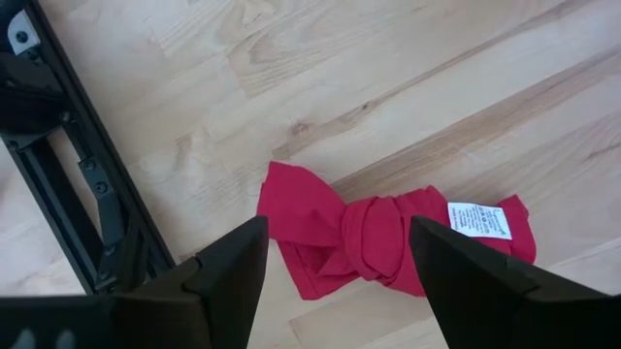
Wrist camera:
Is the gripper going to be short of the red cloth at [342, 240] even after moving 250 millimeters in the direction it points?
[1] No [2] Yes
1
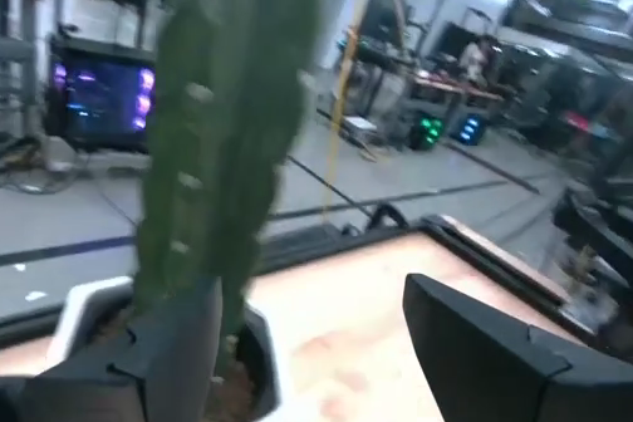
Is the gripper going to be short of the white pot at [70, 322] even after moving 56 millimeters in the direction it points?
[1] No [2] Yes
2
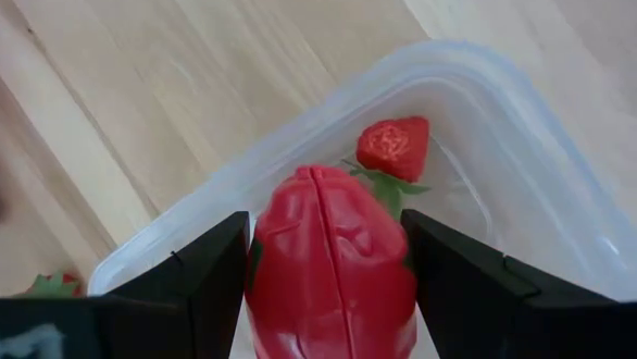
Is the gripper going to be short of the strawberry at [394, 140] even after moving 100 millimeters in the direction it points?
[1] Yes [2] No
2
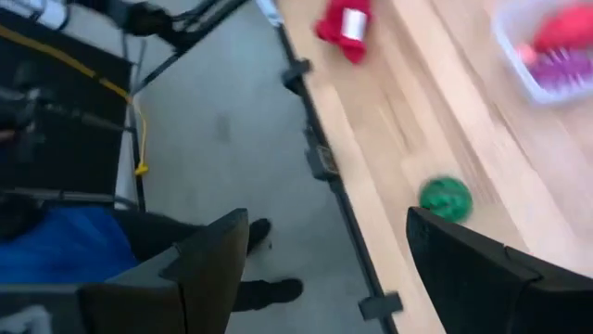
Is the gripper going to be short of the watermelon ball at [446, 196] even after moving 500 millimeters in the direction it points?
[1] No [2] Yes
1
